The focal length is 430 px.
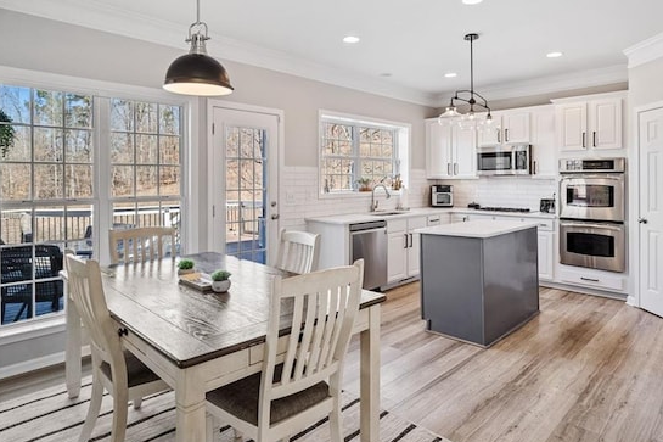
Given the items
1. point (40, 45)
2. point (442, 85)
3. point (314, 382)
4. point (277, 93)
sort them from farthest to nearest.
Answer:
point (442, 85) → point (277, 93) → point (40, 45) → point (314, 382)

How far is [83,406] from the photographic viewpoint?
8.70 ft

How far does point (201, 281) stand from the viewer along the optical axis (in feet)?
7.59

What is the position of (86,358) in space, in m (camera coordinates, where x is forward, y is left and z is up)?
(3.33, 1.87, -1.05)

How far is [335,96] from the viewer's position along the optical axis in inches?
203

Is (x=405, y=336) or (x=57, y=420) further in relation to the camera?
(x=405, y=336)

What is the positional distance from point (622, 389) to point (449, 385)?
1101 millimetres

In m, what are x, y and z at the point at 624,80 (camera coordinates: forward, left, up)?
(4.96, -3.43, 1.64)

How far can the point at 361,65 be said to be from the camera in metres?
4.90

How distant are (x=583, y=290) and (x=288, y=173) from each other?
3.78 meters

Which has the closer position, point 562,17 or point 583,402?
point 583,402

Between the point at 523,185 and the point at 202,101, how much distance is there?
174 inches

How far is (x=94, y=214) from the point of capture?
11.3 feet

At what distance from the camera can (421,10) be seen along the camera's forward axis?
11.0ft

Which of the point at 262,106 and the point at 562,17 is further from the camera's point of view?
the point at 262,106

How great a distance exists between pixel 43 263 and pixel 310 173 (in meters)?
2.71

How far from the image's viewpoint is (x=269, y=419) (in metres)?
1.66

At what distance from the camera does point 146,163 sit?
144 inches

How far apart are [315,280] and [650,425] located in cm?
215

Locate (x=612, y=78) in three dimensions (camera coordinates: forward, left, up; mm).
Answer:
(5029, -3334, 1690)

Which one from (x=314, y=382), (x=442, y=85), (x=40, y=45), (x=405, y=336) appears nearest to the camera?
(x=314, y=382)

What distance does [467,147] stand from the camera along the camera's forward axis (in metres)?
6.23

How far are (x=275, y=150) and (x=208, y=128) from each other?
81 centimetres
